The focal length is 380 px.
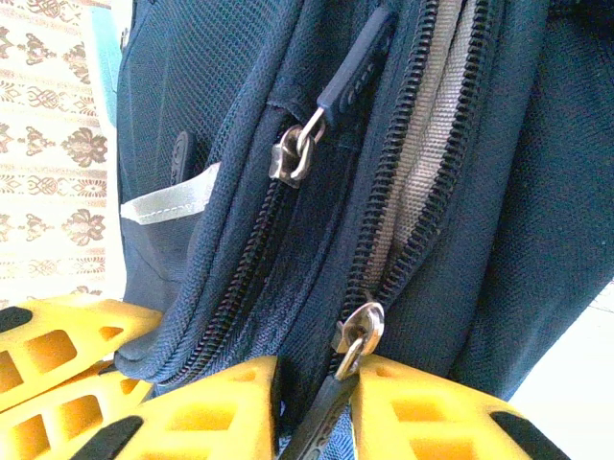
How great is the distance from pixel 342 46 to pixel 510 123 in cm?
4.0

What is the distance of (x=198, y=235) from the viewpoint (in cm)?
8.7

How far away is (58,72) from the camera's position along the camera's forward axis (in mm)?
606

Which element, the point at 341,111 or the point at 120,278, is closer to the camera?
the point at 341,111

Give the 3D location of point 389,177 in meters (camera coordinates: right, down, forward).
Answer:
(0.016, -0.011, 0.076)

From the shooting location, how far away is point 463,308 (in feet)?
0.27

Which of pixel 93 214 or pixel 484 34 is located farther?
pixel 93 214

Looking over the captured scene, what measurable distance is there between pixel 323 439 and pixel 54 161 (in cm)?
70.9

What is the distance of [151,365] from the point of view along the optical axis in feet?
0.31

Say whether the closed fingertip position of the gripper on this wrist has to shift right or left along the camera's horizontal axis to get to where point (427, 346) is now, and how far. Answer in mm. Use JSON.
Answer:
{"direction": "right", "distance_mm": 25}

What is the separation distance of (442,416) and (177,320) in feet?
0.20

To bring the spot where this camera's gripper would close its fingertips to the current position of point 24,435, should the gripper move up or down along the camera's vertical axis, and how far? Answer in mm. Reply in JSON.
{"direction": "down", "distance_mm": 21}

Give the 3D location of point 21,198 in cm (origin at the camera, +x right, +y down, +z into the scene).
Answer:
(-46.8, -5.0, 60.1)

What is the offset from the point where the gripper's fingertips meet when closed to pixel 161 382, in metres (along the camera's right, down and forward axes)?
(-0.040, 0.004, 0.004)

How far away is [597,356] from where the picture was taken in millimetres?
118

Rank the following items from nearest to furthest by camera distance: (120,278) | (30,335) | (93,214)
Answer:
1. (30,335)
2. (120,278)
3. (93,214)

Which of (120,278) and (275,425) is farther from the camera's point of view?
(120,278)

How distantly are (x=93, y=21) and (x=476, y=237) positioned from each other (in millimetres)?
480

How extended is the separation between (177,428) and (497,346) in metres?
0.07

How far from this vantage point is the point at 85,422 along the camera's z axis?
0.361 feet

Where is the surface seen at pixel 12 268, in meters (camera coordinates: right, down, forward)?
(-0.487, 0.064, 0.608)

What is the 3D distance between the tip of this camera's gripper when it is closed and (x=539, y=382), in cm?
9.0

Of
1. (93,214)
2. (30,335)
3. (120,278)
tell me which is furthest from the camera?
(93,214)

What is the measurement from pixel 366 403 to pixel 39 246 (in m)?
0.73

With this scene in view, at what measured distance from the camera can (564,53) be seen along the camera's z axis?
8.0 centimetres

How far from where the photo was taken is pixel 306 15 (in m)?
0.08

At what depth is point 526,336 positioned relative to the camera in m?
0.09
